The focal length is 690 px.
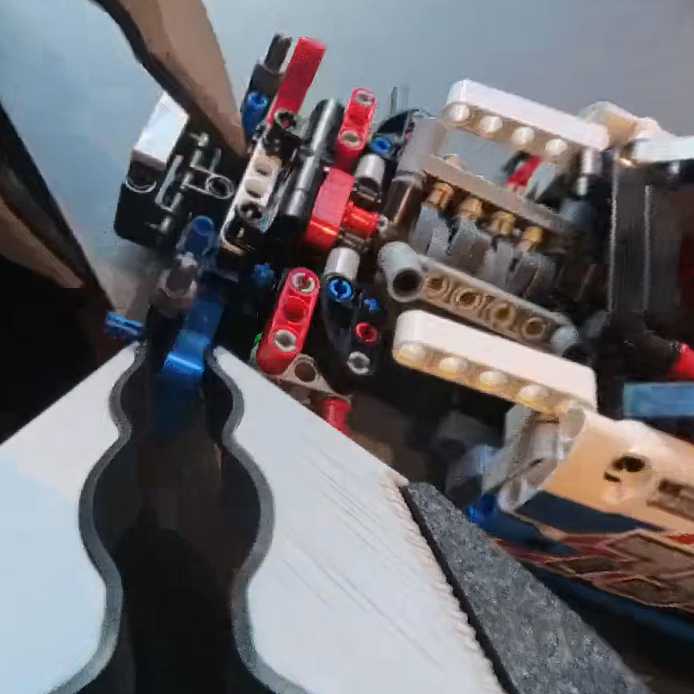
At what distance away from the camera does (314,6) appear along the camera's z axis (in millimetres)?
244

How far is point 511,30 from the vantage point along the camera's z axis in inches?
10.92

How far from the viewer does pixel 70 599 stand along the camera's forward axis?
7.0 cm

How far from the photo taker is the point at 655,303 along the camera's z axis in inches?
6.03

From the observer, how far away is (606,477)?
14.1cm

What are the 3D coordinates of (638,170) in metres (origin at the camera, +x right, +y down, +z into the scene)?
(0.058, -0.036, 0.174)

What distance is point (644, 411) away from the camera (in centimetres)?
14.1

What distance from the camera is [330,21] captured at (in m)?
0.24

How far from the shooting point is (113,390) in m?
0.11

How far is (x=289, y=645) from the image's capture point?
71mm
